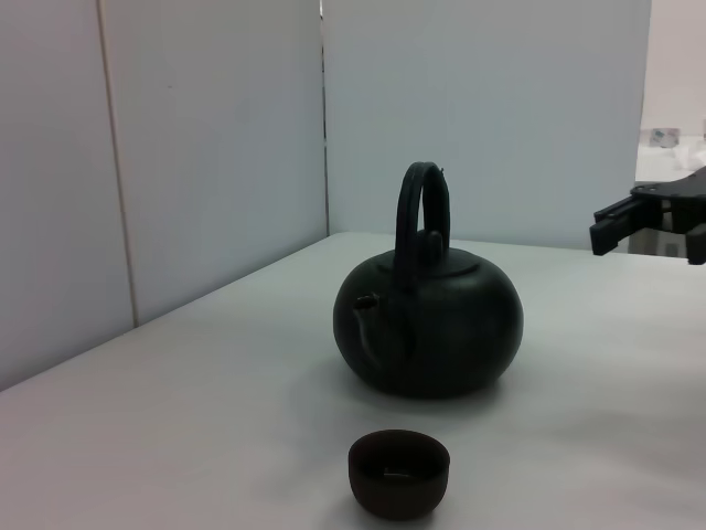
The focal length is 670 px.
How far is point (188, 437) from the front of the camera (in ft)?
1.378

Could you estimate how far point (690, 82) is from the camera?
2.050 metres

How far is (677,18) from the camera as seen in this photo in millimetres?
2015

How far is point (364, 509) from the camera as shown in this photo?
1.132ft

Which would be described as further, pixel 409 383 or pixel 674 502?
pixel 409 383

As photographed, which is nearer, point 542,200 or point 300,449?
point 300,449

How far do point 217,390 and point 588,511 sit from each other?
25.9 centimetres

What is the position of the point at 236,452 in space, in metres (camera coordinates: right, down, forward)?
(-0.065, 0.110, 0.402)

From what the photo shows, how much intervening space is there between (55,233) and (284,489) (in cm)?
29.0

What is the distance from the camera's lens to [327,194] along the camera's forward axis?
95.2 centimetres

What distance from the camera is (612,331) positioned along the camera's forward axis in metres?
0.565

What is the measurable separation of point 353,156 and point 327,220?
0.326 ft

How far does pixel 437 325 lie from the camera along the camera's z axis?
16.66 inches

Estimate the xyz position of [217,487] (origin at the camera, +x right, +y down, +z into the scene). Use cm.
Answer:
(-7.0, 12.0, 36.9)

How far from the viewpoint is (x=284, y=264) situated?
808 millimetres

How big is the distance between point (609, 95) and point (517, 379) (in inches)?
17.82

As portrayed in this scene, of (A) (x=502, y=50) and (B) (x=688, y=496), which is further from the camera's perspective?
(A) (x=502, y=50)

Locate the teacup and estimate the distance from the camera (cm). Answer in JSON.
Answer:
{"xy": [399, 472], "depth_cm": 36.1}
